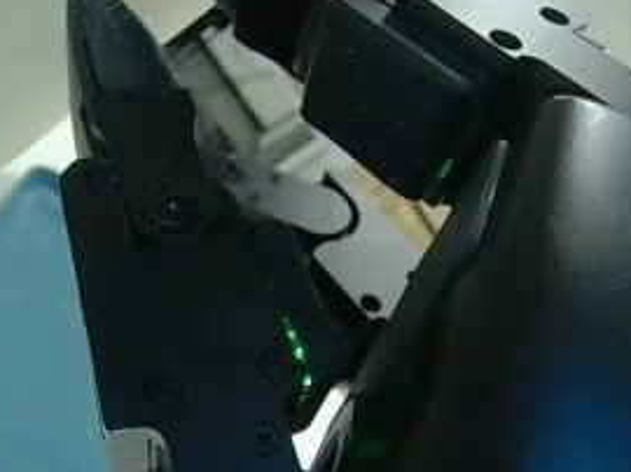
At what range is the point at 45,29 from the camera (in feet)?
0.542

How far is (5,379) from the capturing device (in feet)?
0.781

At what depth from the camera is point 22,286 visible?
10.87 inches

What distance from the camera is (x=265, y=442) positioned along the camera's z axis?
0.244ft

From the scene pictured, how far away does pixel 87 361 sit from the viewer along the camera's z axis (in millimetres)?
286

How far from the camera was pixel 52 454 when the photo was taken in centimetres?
23.9
